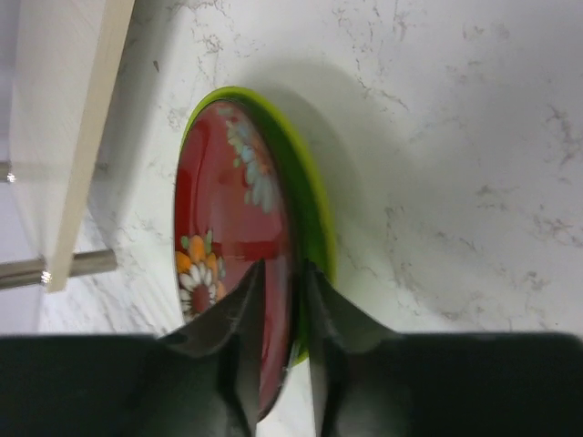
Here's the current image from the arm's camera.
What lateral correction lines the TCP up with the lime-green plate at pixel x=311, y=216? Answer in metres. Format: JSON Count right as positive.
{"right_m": 0.012}
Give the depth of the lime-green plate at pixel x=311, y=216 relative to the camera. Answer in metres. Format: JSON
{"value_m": 0.165}
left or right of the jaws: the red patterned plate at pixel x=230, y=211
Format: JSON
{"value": "left"}
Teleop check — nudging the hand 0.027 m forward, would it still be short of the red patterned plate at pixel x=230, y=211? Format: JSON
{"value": true}
